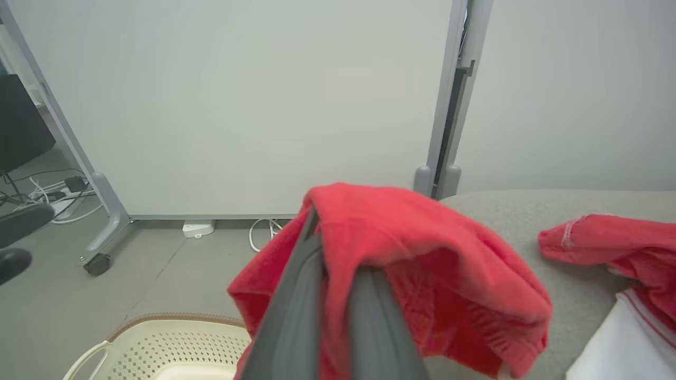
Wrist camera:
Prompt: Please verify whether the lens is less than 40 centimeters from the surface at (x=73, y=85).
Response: No.

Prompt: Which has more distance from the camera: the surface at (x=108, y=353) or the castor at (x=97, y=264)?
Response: That's the castor at (x=97, y=264).

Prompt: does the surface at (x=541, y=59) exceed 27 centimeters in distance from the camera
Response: Yes.

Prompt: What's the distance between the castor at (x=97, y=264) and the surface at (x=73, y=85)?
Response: Somewhere around 49.4 centimeters.

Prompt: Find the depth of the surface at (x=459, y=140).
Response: Around 65.3 centimeters.

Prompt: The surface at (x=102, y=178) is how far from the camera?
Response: Depth: 75.8 centimeters.

